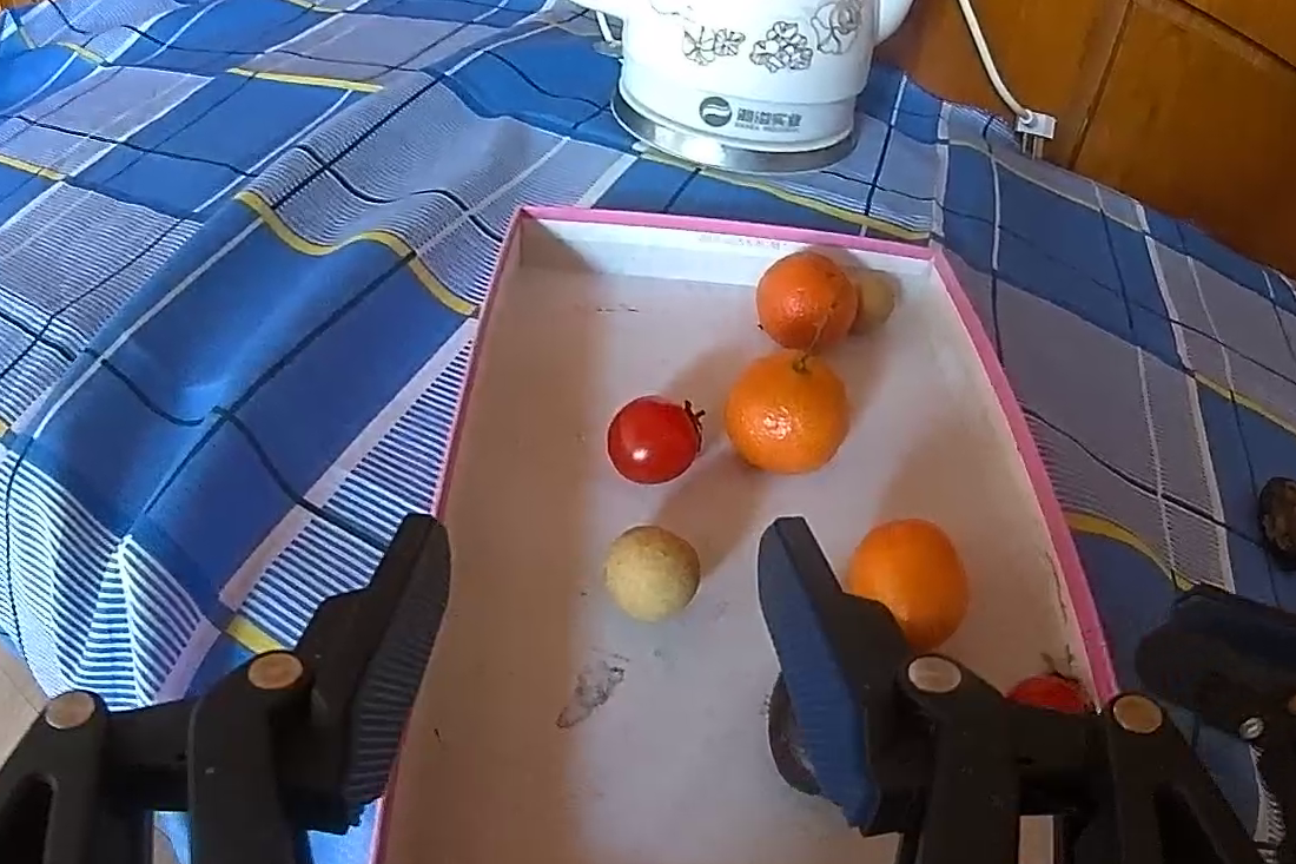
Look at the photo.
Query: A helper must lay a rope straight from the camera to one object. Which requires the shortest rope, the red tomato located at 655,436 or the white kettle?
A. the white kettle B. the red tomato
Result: B. the red tomato
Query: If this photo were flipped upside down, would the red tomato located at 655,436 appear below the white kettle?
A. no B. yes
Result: A. no
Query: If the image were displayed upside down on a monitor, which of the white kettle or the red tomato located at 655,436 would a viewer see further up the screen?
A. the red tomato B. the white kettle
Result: A. the red tomato
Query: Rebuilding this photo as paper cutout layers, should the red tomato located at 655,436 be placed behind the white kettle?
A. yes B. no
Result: B. no
